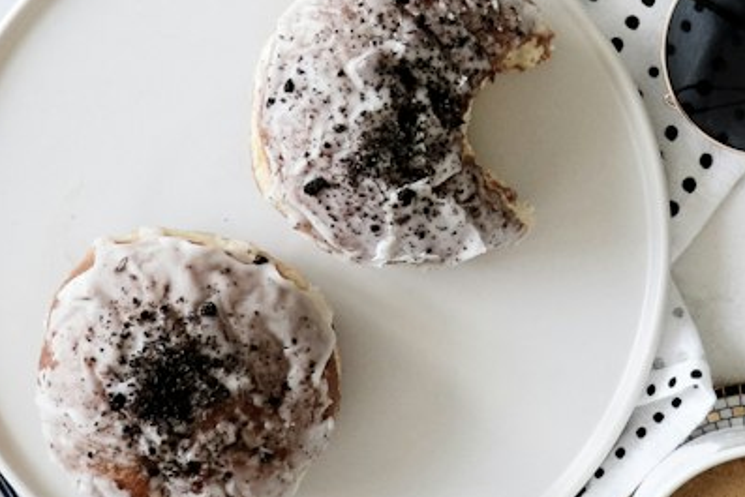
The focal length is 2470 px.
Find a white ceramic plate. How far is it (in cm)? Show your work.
Pixel: (408, 338)
Edges: (2, 29), (593, 462)
Size in the image = √((593 - 2)² + (462 - 29)²) = 733 px
Real size ≈ 20.8 cm
Depth = focal length · real size / size in the image = 2470 · 20.8 / 733 = 70.1 cm
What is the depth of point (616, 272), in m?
0.701
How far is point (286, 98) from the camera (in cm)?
66.8
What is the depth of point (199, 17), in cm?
70.4
